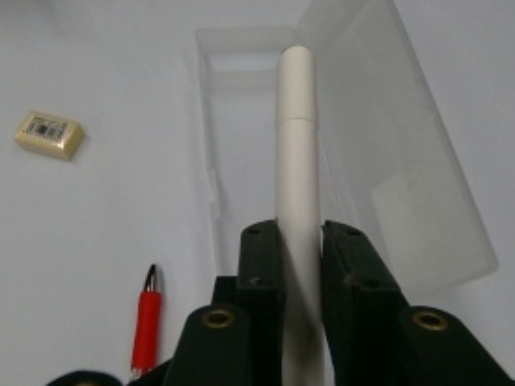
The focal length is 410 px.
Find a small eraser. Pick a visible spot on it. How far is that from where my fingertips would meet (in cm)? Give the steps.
Where the fingertips would meet: at (290, 247), depth ≈ 11.2 cm
Small eraser: at (49, 135), depth ≈ 24.4 cm
Ahead = object depth - fingertip depth = 24.4 - 11.2 = 13.2 cm
Right of the fingertips ≈ -13.5 cm
Down from the fingertips ≈ -6.0 cm
Straight-line distance = √(ahead² + right² + down²) = √(13.2² + (-13.5)² + (-6.0)²) = 19.8 cm
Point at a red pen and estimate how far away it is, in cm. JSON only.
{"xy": [144, 340], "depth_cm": 20.0}
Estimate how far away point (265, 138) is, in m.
0.269
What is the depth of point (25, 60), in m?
0.285
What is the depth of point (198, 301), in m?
0.220
